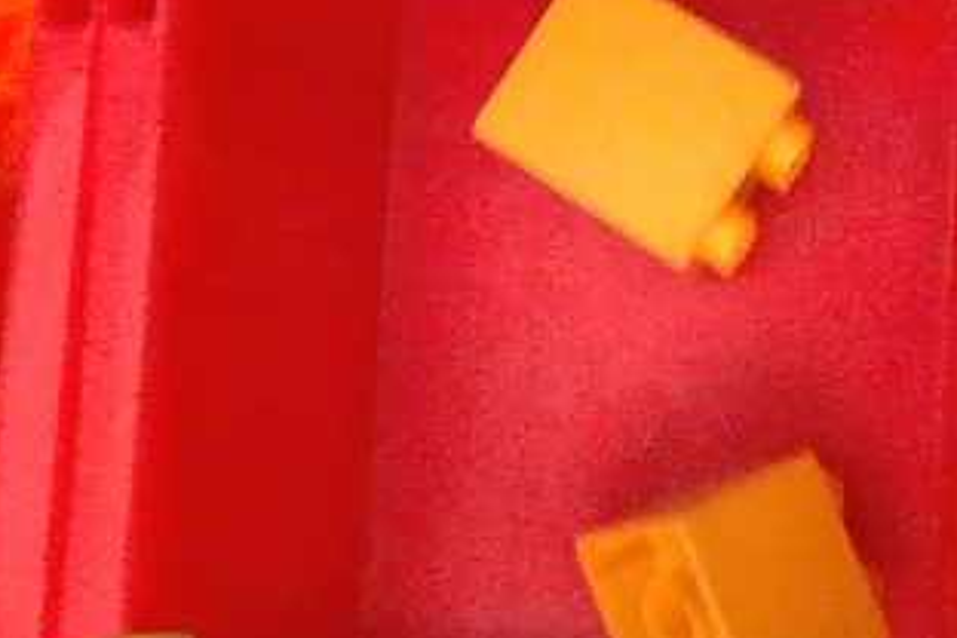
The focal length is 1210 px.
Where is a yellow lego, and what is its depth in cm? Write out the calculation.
Location: (624, 105)
Edge pixels: (529, 41), (752, 183)
Apparent size = sqrt((752 - 529)**2 + (183 - 41)**2) = 264 px
True size ~ 3.9 cm
Depth = focal length * true size / apparent size = 1210 * 3.9 / 264 = 17.9 cm
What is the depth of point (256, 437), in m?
0.169
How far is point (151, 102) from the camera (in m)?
0.142
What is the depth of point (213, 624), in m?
0.160
